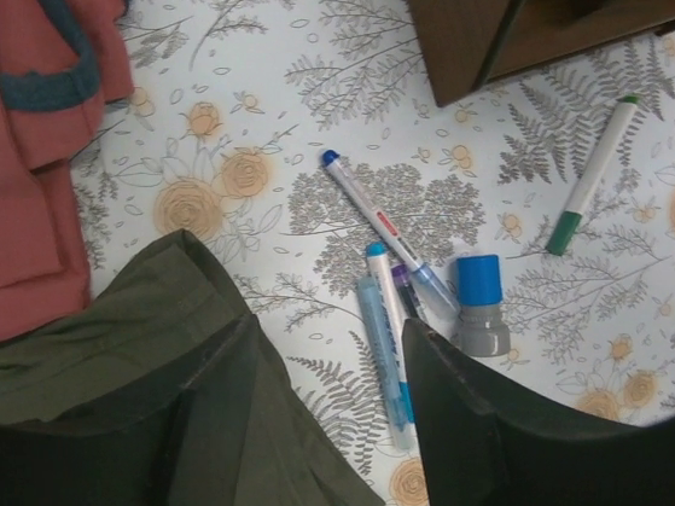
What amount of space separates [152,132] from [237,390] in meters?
0.21

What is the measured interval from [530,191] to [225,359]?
282 millimetres

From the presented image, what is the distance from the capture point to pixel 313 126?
295 millimetres

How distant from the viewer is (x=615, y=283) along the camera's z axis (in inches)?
13.70

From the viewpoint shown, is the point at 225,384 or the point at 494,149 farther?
the point at 494,149

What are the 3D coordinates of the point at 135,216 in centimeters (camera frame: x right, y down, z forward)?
(-11.8, -2.1, 27.6)

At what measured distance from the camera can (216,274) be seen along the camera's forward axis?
0.898 ft

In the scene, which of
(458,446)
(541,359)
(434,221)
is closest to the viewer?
(458,446)

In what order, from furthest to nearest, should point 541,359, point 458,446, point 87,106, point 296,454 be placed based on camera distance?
point 541,359
point 296,454
point 87,106
point 458,446

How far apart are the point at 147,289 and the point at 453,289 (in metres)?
0.19

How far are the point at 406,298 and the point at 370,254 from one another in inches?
1.50

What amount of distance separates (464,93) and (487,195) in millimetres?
75

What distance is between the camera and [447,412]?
0.297 feet

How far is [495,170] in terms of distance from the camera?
1.059 feet

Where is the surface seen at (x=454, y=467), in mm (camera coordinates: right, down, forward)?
(21, 39, 84)

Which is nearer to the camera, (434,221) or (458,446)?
(458,446)

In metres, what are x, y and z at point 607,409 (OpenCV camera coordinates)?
(0.205, 0.119, 0.353)

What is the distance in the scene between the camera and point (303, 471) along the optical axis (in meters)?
0.29

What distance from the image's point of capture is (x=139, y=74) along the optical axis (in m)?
0.27

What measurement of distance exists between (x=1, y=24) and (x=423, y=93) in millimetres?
234

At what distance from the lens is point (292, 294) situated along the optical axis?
0.30m

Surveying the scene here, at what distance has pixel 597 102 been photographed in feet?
1.10
